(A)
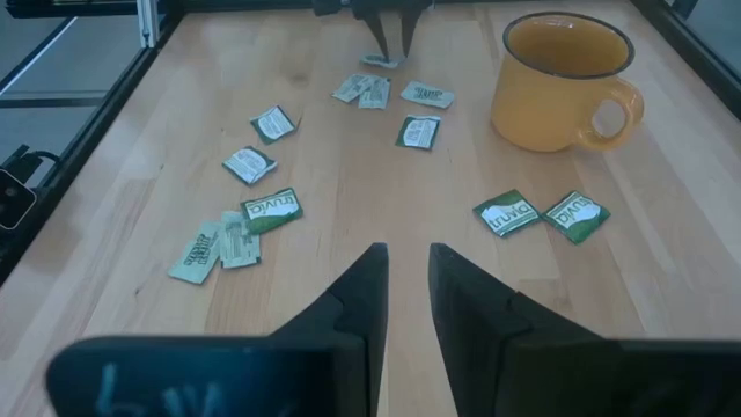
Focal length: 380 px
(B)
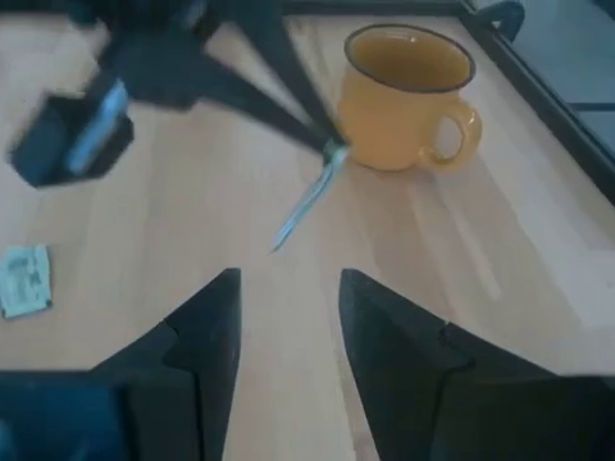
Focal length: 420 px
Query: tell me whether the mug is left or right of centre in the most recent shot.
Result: Right.
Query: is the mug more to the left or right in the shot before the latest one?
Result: Right.
